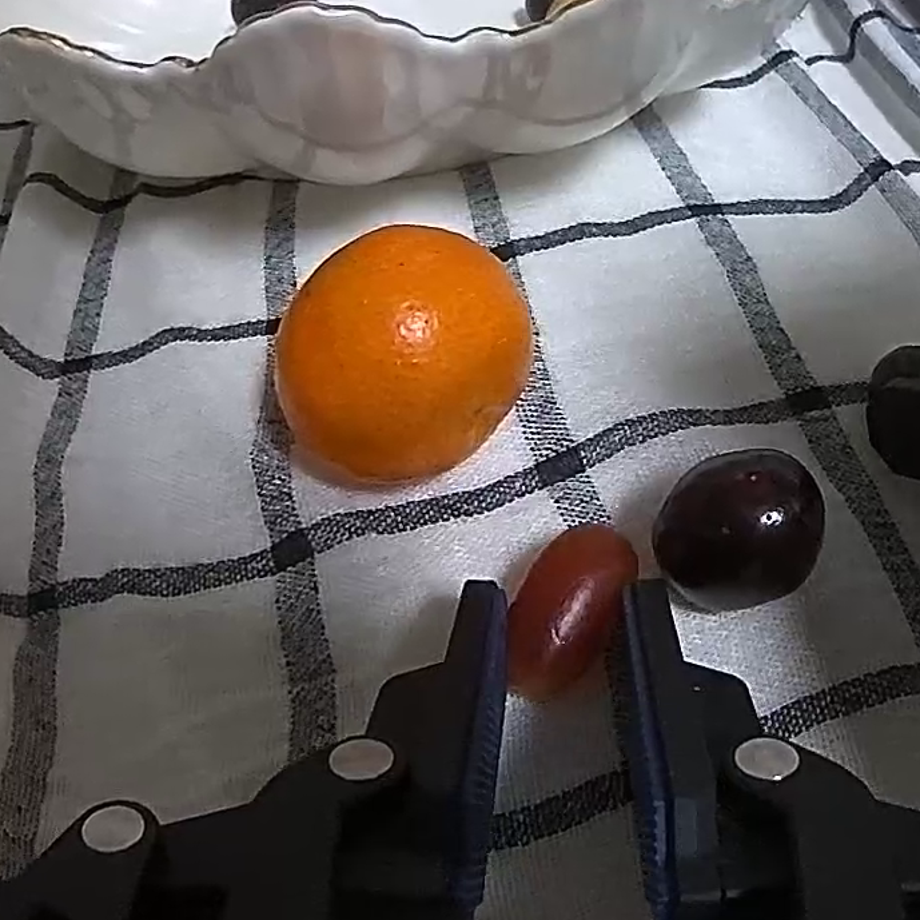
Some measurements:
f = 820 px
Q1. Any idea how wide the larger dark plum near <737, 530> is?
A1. Around 2.9 cm.

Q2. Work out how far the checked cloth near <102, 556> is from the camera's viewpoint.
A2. Around 13.4 cm.

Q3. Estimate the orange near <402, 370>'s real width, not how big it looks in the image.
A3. Around 4.4 cm.

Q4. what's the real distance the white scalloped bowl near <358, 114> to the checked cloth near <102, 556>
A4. Around 9.6 cm.

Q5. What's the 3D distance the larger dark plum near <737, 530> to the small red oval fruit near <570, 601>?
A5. Around 2.8 cm.

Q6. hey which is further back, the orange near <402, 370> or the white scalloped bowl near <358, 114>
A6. The white scalloped bowl.

